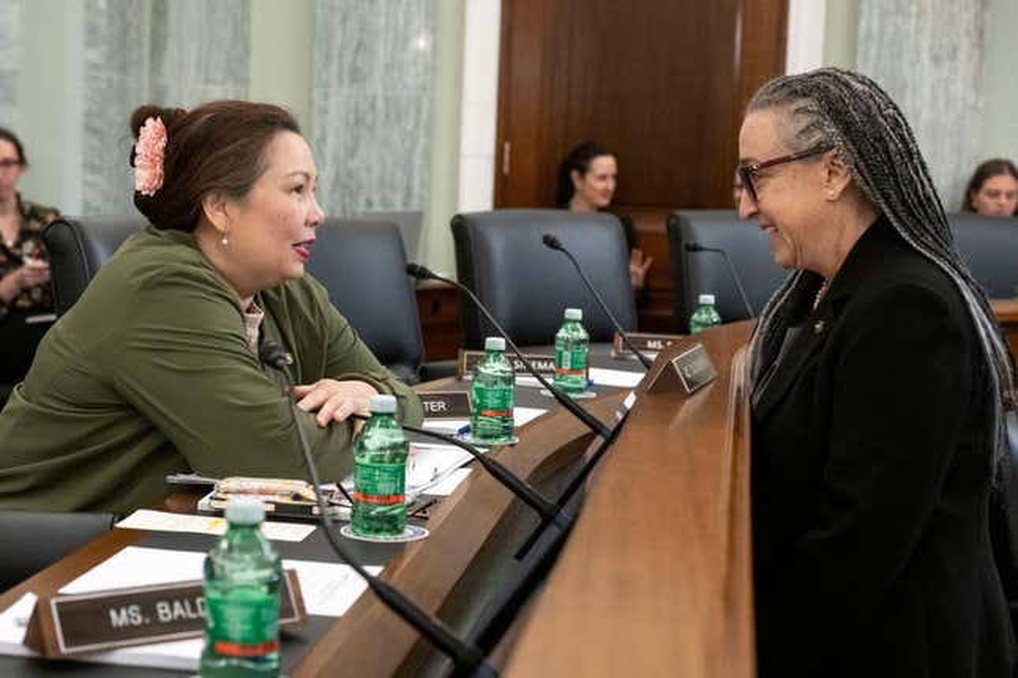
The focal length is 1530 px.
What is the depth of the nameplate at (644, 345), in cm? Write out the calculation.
Edge pixels: (613, 337), (684, 337)
Actual span ~ 17.7 cm
Apparent span = 684 - 613 = 71 px
Depth = focal length * actual span / apparent span = 1530 * 17.7 / 71 = 381.4 cm
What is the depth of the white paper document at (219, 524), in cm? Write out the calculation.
Edge pixels: (125, 518), (311, 533)
Actual span ~ 23.3 cm
Apparent span = sqrt((311 - 125)**2 + (533 - 518)**2) = 187 px
Depth = focal length * actual span / apparent span = 1530 * 23.3 / 187 = 190.6 cm
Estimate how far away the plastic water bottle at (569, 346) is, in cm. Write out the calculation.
Edge pixels: (571, 307), (571, 395)
Actual span ~ 18.5 cm
Apparent span = 395 - 307 = 88 px
Depth = focal length * actual span / apparent span = 1530 * 18.5 / 88 = 321.6 cm
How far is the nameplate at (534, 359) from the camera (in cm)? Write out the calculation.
Edge pixels: (457, 364), (554, 364)
Actual span ~ 21.8 cm
Apparent span = 554 - 457 = 97 px
Depth = focal length * actual span / apparent span = 1530 * 21.8 / 97 = 343.9 cm
